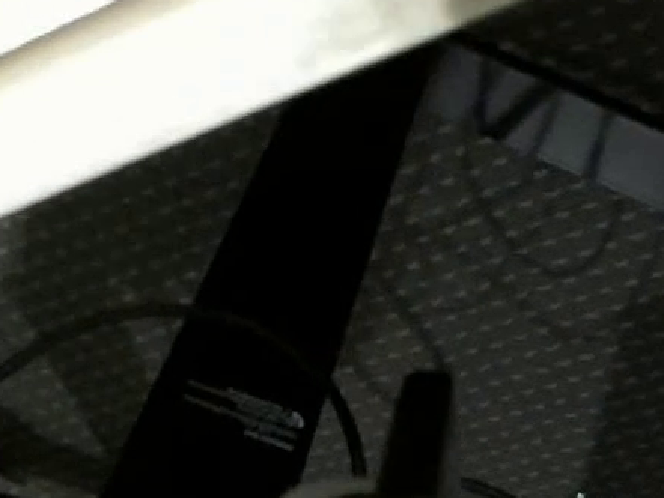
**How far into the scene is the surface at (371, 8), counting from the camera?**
Roughly 5.2 in.

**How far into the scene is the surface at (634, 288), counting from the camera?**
Roughly 39.3 in.

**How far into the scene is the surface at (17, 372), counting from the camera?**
Roughly 47.9 in.

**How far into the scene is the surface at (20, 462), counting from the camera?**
Roughly 52.3 in.

